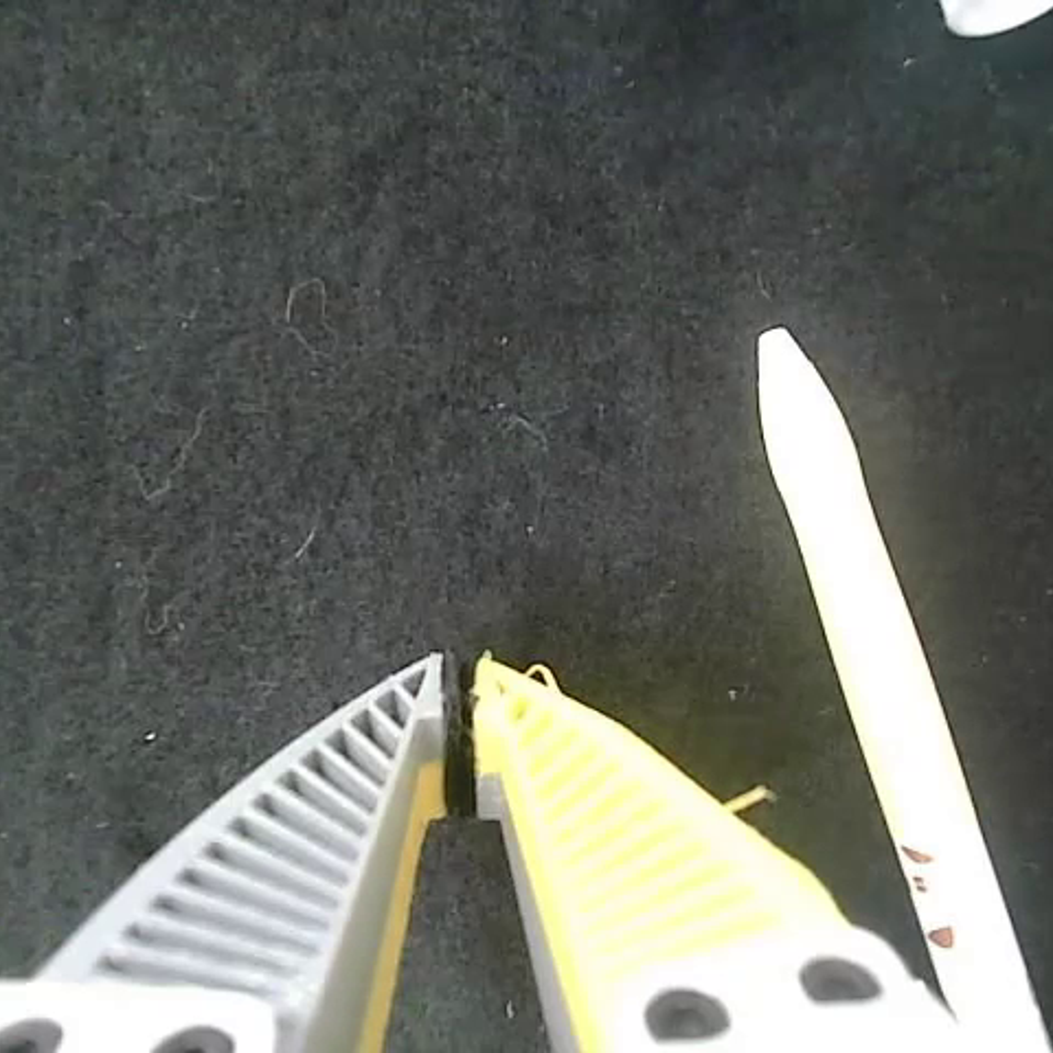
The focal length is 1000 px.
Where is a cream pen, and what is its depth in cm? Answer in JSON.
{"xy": [874, 637], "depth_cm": 15.4}
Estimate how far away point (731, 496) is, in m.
0.172
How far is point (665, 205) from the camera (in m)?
0.178
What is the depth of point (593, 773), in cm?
10.9
